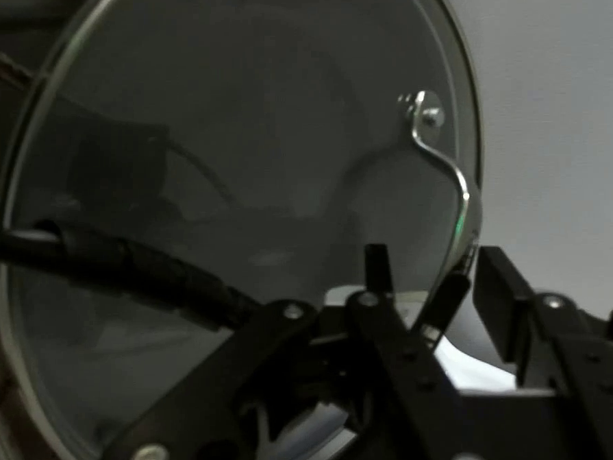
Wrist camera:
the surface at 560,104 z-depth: 32.5cm
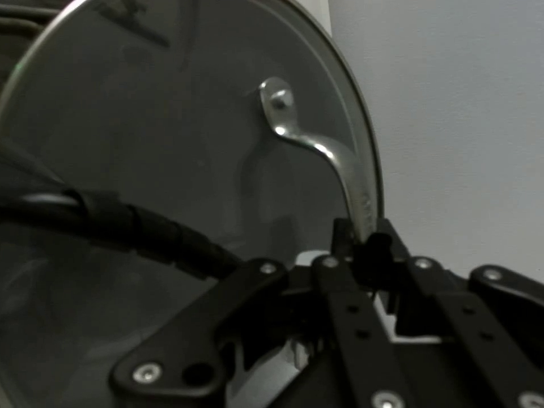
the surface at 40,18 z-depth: 18.6cm
